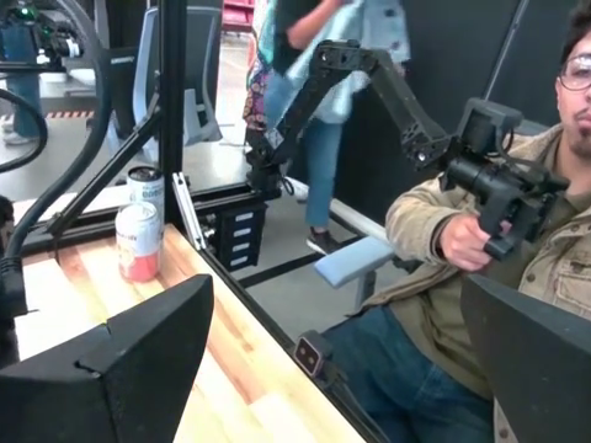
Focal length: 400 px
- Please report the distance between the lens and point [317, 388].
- Approximately 54.3 cm
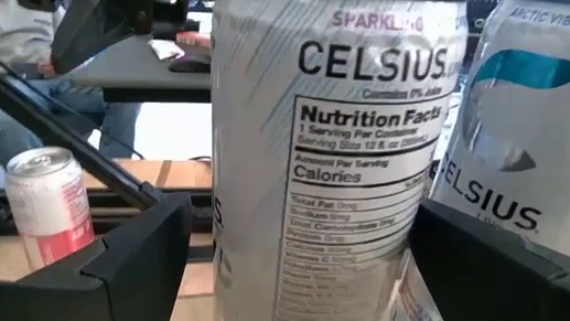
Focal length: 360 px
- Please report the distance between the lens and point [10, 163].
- Approximately 32.7 cm
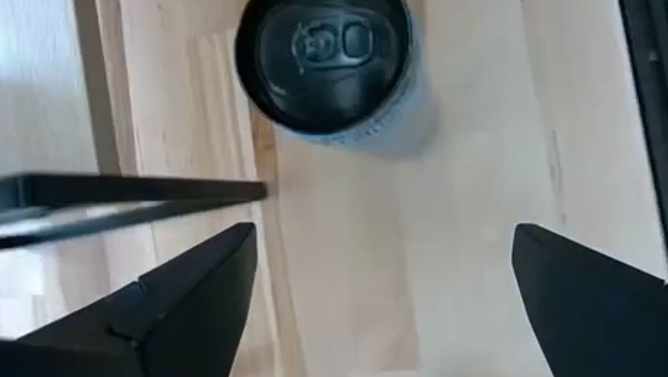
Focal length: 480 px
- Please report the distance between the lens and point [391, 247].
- Approximately 28.6 cm
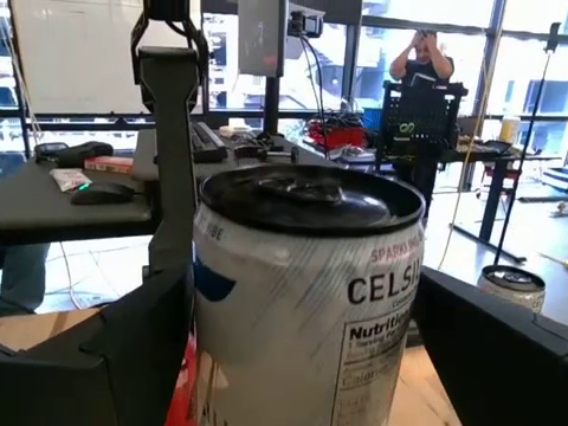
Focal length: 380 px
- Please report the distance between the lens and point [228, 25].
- Approximately 298.5 cm
